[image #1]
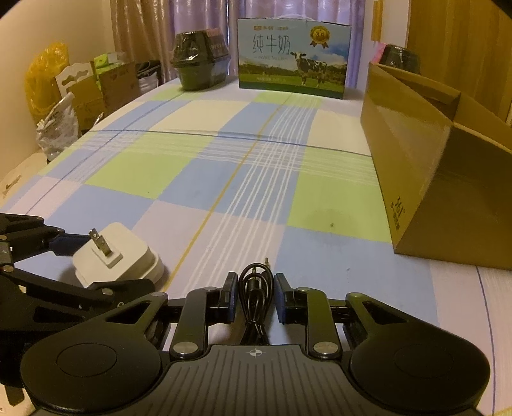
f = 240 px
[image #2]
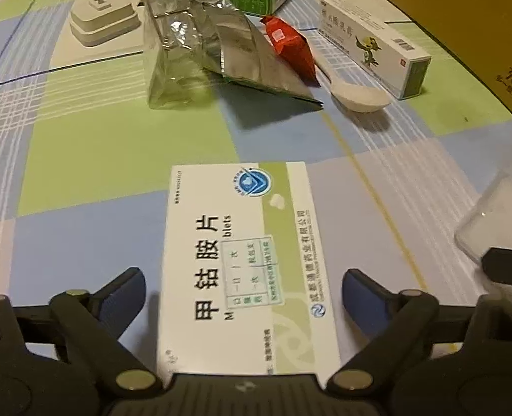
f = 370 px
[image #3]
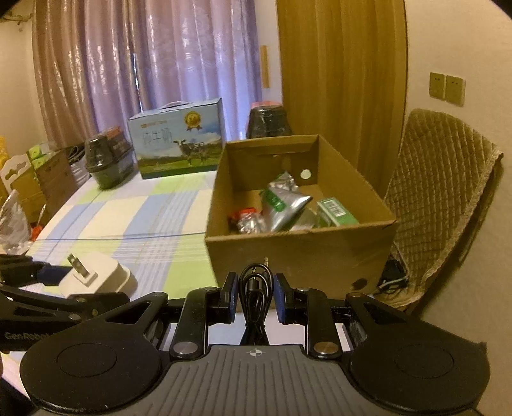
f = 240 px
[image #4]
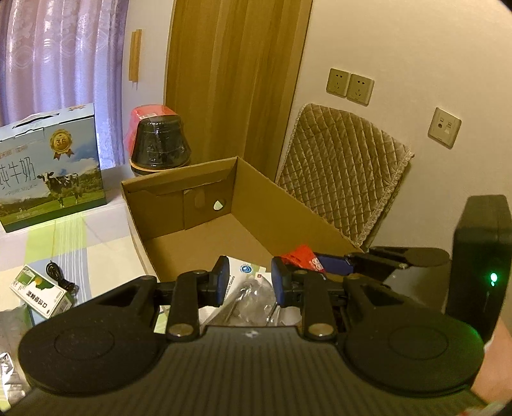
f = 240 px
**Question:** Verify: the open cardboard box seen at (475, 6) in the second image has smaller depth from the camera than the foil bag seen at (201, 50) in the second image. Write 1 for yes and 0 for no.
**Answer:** 0

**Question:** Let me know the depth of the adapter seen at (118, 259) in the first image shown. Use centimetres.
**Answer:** 14.9cm

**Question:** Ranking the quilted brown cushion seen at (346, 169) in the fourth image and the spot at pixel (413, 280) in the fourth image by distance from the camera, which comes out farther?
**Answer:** the quilted brown cushion seen at (346, 169) in the fourth image

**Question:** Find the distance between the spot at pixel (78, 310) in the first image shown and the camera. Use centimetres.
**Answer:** 8.6cm

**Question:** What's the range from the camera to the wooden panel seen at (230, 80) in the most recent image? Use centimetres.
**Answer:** 65.6cm

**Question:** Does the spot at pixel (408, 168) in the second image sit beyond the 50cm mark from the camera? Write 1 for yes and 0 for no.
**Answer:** 0

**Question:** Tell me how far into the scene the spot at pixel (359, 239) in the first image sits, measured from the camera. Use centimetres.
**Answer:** 21.1cm

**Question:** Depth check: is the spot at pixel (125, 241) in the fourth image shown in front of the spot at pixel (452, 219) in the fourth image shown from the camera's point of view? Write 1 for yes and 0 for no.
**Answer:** 1

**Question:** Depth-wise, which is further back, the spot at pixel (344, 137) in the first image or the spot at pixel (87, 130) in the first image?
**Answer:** the spot at pixel (87, 130) in the first image

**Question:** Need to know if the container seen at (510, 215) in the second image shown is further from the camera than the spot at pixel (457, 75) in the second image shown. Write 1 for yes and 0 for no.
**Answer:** 0

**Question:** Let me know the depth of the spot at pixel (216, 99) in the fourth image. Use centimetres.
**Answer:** 66.4cm

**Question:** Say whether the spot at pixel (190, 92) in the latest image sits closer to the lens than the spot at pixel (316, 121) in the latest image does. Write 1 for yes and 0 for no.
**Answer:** 1

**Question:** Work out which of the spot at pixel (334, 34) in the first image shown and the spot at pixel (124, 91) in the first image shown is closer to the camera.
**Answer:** the spot at pixel (334, 34) in the first image shown

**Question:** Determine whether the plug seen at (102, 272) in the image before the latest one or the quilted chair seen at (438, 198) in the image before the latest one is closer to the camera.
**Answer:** the plug

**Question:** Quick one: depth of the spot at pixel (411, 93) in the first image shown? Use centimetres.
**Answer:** 16.4cm

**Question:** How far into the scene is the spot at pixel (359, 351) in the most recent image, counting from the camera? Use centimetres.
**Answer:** 4.8cm

